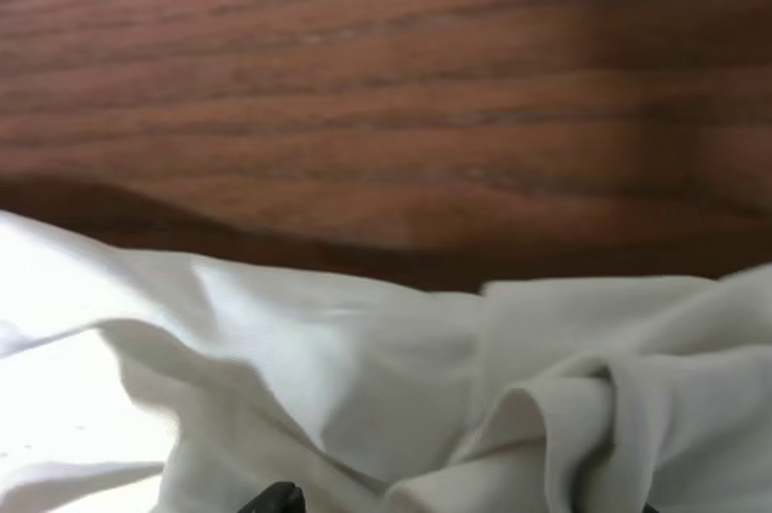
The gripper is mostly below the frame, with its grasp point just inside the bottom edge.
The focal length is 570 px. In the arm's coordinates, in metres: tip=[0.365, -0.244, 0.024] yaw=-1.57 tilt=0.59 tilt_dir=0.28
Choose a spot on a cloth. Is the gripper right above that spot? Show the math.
Cloth: at (125, 383)
Where the gripper would land: (440, 512)
Offset right in the image ≈ -0.070 m
Offset up in the image ≈ 0.020 m
Image right, in the arm's axes = (cos(yaw), sin(yaw)) = (cos(-1.57), sin(-1.57)) = (0.001, -1.000)
Image up, in the arm's axes = (-sin(yaw), cos(yaw)) = (1.000, 0.001)
Move = offset right * image right + offset up * image up = -0.070 * (0.001, -1.000) + 0.020 * (1.000, 0.001) = (0.020, 0.070) m
Goal = tip + move = (0.365, -0.244) + (0.020, 0.070) = (0.385, -0.174) m
Length of the move = sqrt(0.020^2 + 0.070^2) = 0.073 m
Lined up (within 0.02 m)? 0.073 >= 0.02, so no
